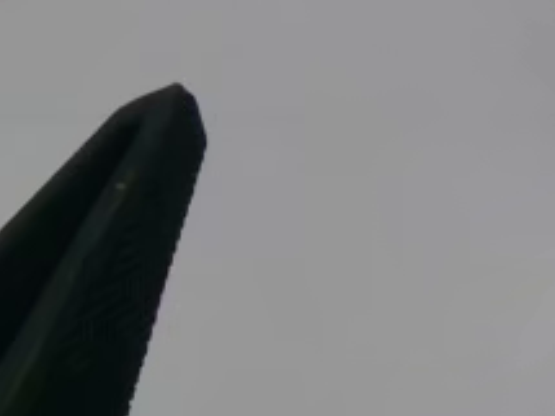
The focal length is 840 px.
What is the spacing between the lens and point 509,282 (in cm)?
27.9

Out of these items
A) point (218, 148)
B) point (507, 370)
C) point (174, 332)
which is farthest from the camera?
point (218, 148)

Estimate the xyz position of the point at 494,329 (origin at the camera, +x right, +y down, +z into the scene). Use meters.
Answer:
(0.070, 0.040, 0.267)

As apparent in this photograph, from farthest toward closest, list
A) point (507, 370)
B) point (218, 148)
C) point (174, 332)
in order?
point (218, 148) → point (174, 332) → point (507, 370)

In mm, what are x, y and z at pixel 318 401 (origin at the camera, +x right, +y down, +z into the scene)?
(13, 58, 259)

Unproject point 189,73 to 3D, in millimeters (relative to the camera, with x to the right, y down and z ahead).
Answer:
(-35, -57, 368)

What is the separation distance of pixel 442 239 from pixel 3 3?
0.793ft

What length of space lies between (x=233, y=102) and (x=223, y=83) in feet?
0.042

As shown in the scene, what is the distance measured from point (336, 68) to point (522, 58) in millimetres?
83

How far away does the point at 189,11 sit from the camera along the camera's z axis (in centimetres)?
40.0

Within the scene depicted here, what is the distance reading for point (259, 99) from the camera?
35.4 centimetres

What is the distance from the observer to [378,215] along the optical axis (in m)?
0.305

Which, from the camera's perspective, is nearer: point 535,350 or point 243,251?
point 535,350

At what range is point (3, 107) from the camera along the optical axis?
36.3 centimetres

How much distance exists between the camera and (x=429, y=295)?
0.915ft

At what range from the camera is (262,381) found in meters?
0.266

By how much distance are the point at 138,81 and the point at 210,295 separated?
0.119 m

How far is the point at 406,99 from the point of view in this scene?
34.7 cm

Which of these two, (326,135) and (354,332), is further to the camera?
(326,135)

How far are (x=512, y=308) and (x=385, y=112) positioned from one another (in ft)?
0.349

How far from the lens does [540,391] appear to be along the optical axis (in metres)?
0.250

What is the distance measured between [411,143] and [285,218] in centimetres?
6.0
